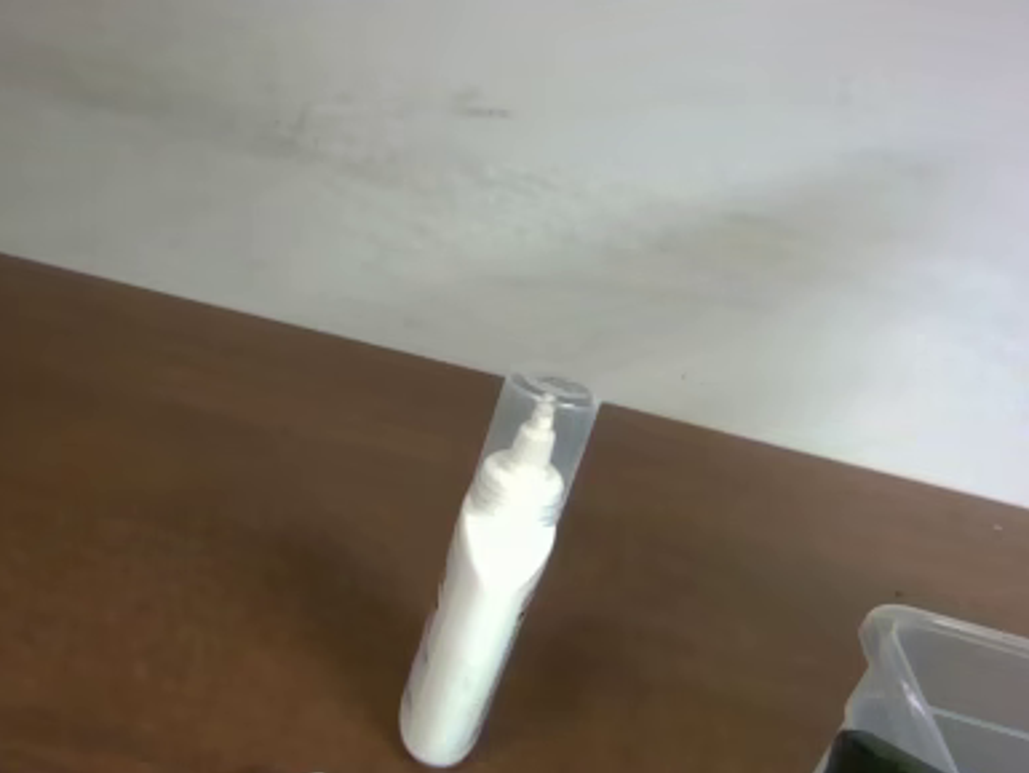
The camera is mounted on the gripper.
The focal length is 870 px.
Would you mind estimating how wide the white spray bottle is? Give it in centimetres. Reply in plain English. The white spray bottle is approximately 2.8 centimeters in width.
